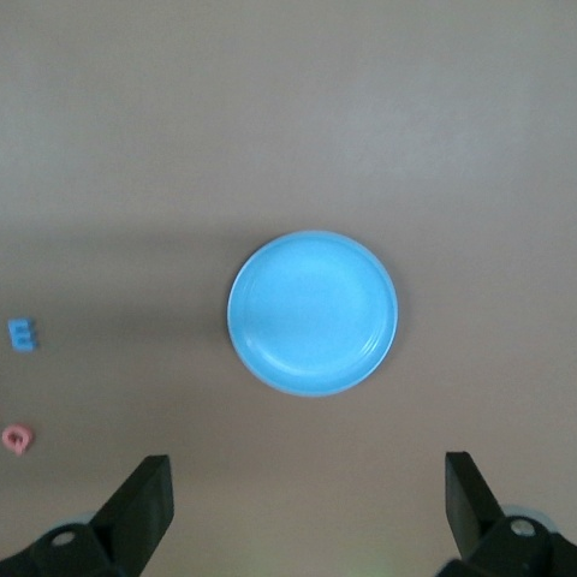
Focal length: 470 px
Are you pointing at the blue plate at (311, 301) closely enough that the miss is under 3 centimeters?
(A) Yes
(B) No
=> A
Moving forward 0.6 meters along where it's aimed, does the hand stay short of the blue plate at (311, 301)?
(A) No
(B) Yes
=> A
